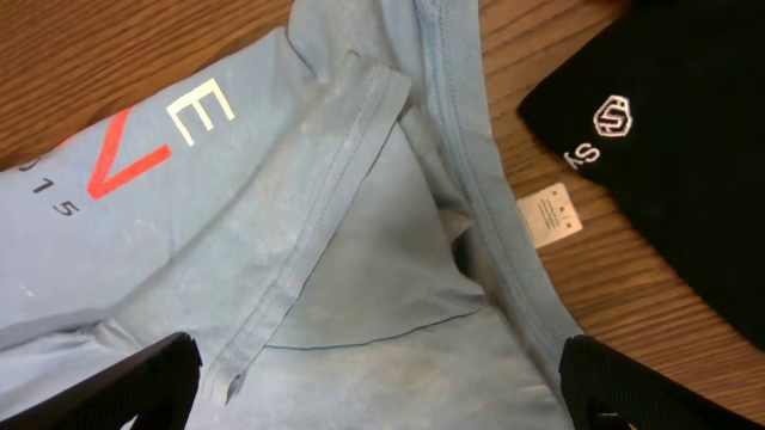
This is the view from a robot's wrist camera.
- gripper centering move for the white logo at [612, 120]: 10cm to the right / 4cm up
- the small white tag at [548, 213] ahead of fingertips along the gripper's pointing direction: 10cm
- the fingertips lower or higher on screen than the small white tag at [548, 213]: Lower
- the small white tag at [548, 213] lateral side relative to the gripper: Right
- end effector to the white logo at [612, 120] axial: 10cm
